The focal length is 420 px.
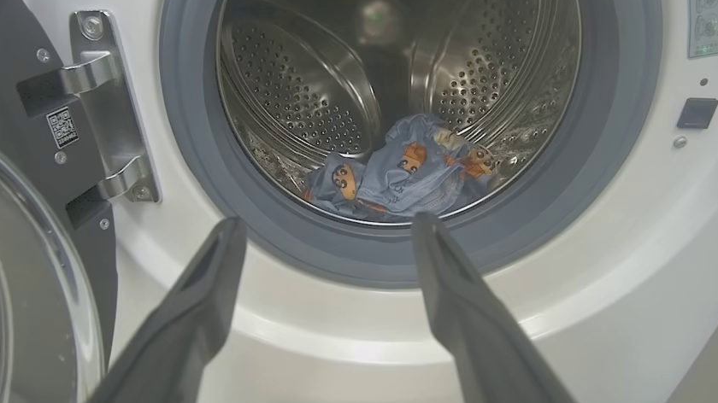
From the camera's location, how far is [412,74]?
0.610 metres

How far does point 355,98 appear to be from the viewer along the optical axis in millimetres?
617

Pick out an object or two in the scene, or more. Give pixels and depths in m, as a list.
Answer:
- door hinge (105, 101): 0.250 m

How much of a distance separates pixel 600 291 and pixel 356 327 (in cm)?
20.7

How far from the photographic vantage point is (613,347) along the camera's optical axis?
384 mm

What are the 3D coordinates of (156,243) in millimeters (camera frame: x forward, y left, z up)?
(335, 163, -34)

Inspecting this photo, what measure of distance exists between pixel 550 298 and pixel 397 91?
36.5 centimetres

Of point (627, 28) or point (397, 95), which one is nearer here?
point (627, 28)

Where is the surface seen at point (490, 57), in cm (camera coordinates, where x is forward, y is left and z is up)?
(60.3, -19.4, 21.2)

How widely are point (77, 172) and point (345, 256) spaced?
206mm

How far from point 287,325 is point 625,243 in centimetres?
28.9

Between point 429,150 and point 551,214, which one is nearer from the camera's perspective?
point 551,214

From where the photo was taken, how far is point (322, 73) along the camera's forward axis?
588 millimetres

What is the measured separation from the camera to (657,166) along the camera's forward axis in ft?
0.987

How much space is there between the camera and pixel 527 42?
580 mm

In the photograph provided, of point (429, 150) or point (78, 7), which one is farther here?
point (429, 150)

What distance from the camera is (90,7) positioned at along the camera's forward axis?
22.8 centimetres

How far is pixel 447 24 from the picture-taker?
57.2 centimetres
